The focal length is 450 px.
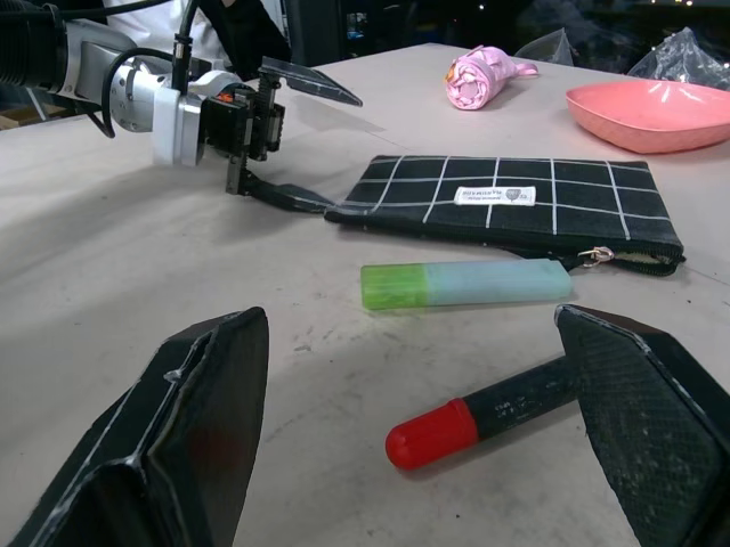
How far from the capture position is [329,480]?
17.2 cm

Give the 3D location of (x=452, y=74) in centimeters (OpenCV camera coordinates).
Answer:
(10.4, -22.1, 49.7)

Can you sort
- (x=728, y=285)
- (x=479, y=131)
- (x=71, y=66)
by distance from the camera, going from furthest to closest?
(x=479, y=131)
(x=71, y=66)
(x=728, y=285)

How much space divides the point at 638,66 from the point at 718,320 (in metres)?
0.80

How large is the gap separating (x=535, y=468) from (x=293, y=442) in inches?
3.76

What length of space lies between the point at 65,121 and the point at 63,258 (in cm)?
38.2

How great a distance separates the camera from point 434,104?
0.54m

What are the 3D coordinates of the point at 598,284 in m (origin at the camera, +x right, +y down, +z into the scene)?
(0.136, 0.006, 0.255)

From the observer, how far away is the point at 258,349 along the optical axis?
93 mm

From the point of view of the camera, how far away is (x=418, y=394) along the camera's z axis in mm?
202

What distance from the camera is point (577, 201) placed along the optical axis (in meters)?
0.29

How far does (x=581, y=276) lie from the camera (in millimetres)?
261

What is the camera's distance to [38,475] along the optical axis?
183 millimetres

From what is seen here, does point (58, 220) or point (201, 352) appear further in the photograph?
point (58, 220)

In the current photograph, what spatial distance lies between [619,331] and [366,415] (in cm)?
13.5

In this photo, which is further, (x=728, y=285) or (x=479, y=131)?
(x=479, y=131)

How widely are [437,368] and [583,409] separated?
12.6cm

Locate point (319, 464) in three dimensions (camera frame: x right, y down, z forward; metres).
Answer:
(-0.015, 0.075, 0.177)

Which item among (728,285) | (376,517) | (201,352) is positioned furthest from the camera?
(728,285)

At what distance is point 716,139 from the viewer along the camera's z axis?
370 millimetres

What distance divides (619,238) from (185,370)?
259mm

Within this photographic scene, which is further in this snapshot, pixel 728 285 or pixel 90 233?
pixel 90 233

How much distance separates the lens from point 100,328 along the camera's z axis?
10.01 inches
